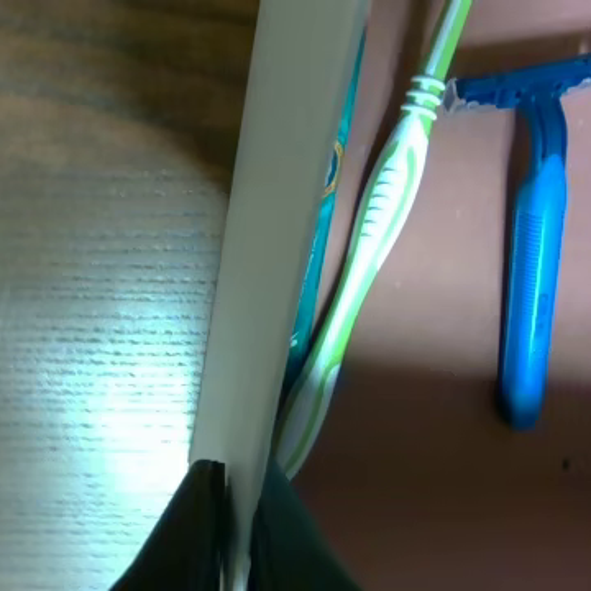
To point right at the green plastic toothbrush at pixel (393, 186), I need to shift two inches right and one inch up.
Counting only the direction the gripper points, the green plastic toothbrush at pixel (393, 186) is ahead of the jaw tips by three inches.
The side of the gripper that the blue razor at pixel (527, 89) is on is the right.
The approach depth from the fingertips to the blue razor at pixel (527, 89) is about three inches.
